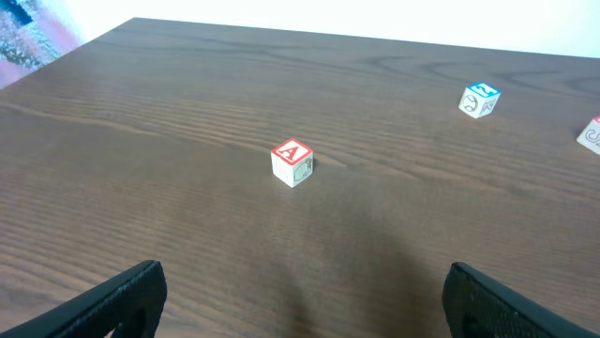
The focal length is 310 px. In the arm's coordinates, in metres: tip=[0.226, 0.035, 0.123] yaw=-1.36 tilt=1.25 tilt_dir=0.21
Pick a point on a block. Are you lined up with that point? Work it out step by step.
Block: at (292, 153)
Spot straight below the gripper: below the image
Offset right in the image ≈ -0.009 m
Offset up in the image ≈ 0.173 m
Image right, in the arm's axes = (cos(yaw), sin(yaw)) = (cos(-1.36), sin(-1.36)) = (0.209, -0.978)
Image up, in the arm's axes = (-sin(yaw), cos(yaw)) = (0.978, 0.209)
Move = offset right × image right + offset up × image up = -0.009 × (0.209, -0.978) + 0.173 × (0.978, 0.209) = (0.167, 0.045) m
Target = tip + move = (0.226, 0.035) + (0.167, 0.045) = (0.393, 0.080) m
Length of the move = √(0.167² + 0.045²) = 0.173 m
Lined up (within 0.02 m)? 0.173 ≥ 0.02, so no
